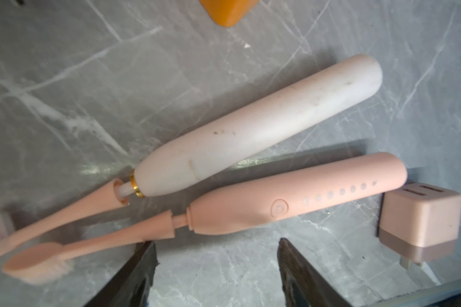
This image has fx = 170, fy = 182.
Q: If a tool must reach the pink cube adapter seen at (x=419, y=220) from the side not facing the pink electric toothbrush seen at (x=297, y=202), is that right or left, from the camera's view?
A: Right.
Q: If a sheet slid horizontally across the camera's lens and covered the pink electric toothbrush seen at (x=297, y=202) before the pink cube adapter seen at (x=419, y=220), which side did it come in from, right or left?
A: Left.
